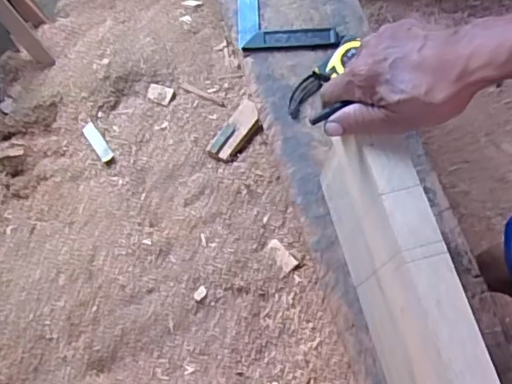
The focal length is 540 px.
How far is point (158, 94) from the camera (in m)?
1.02
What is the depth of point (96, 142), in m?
0.94
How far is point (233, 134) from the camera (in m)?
0.88
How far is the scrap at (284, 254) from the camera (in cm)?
79.6
